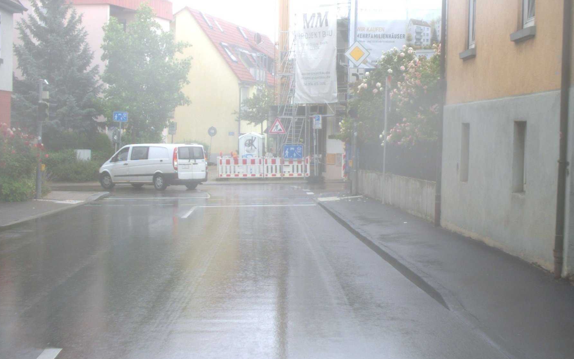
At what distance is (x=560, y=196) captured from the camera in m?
12.5

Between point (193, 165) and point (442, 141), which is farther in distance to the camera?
point (193, 165)

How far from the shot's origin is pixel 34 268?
3219cm

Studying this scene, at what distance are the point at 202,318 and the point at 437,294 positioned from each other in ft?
9.36

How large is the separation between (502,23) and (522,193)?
2.79 meters

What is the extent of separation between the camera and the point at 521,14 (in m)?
14.6

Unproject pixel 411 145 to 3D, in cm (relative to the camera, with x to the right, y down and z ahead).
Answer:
(280, -75, 2467)

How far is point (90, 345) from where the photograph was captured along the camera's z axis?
28.7 feet

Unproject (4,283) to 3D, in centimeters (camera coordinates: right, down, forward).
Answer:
(-818, 299, 3176)

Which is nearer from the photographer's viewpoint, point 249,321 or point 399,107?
point 249,321

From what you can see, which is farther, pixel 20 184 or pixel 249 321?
pixel 20 184

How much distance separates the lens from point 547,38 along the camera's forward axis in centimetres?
1315

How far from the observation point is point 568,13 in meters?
12.3

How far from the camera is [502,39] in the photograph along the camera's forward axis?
15706 mm

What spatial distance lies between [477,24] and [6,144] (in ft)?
59.1

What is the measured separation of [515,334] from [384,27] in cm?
4068

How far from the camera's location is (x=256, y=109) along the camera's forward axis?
79271 mm

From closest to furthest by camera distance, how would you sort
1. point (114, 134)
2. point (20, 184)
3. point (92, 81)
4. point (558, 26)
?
point (558, 26)
point (20, 184)
point (92, 81)
point (114, 134)

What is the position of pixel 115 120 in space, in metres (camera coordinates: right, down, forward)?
(-9.87, -3.35, 63.03)

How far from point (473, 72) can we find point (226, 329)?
945 centimetres

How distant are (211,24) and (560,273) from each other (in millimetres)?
66000

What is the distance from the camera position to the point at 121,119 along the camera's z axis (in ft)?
177

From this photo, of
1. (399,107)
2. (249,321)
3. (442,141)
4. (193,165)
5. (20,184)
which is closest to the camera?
(249,321)
